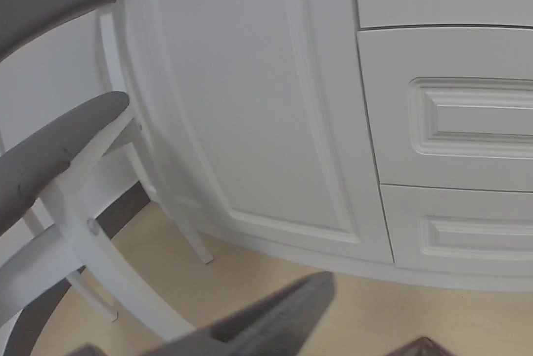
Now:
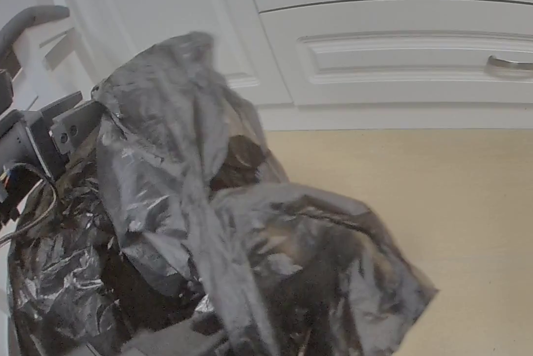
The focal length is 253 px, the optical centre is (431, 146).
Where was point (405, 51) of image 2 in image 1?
out of view
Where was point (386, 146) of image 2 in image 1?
[490, 314]
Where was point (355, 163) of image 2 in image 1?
[458, 333]
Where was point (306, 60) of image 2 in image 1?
[423, 234]
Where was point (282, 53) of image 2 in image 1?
[397, 223]
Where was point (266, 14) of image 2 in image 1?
[388, 187]
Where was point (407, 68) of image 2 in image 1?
out of view
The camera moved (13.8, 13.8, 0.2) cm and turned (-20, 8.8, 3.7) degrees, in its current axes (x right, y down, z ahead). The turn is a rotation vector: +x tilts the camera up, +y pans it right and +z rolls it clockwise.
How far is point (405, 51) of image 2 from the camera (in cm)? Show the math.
In image 1: out of view, so can't triangulate
Depth ~ 36.8 cm
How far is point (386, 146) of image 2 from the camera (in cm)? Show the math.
In image 1: (490, 314)
Lens distortion: too large to triangulate
Depth ~ 48.4 cm
